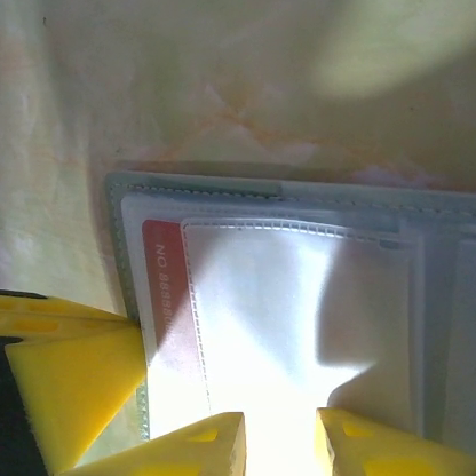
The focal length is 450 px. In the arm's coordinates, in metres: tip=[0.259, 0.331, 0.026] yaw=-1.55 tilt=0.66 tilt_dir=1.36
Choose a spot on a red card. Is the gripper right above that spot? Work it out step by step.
Red card: pixel (160, 288)
Where the gripper would land: (312, 404)
Error right in the picture ≈ -0.046 m
Error up in the picture ≈ 0.020 m
Picture right, in the arm's axes = (cos(yaw), sin(yaw)) = (cos(-1.55), sin(-1.55)) = (0.021, -1.000)
Picture up, in the arm's axes = (-sin(yaw), cos(yaw)) = (1.000, 0.021)
Move = error right × picture right + error up × picture up = -0.046 × (0.021, -1.000) + 0.020 × (1.000, 0.021) = (0.019, 0.046) m
Goal = tip + move = (0.259, 0.331) + (0.019, 0.046) = (0.278, 0.377) m
Length of the move = √(0.019² + 0.046²) = 0.050 m
Lined up (within 0.02 m)? 0.050 ≥ 0.02, so no
